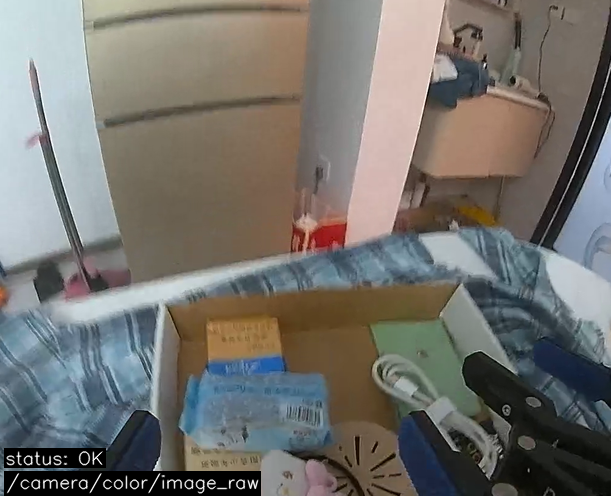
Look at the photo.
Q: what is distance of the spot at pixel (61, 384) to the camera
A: about 8.9 inches
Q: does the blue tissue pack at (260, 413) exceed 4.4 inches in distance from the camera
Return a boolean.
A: true
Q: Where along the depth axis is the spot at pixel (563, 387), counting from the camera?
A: about 10.2 inches
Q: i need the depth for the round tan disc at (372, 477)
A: about 7.5 inches
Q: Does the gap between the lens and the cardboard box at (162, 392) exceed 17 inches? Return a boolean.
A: false
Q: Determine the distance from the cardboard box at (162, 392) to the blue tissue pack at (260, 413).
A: about 2.5 inches
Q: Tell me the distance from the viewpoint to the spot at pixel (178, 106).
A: about 32.4 inches
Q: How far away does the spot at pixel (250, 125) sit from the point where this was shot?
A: about 36.5 inches
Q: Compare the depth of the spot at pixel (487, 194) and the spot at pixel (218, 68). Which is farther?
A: the spot at pixel (487, 194)
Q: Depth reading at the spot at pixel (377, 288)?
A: about 11.3 inches
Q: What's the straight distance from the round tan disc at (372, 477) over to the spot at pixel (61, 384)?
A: about 9.2 inches
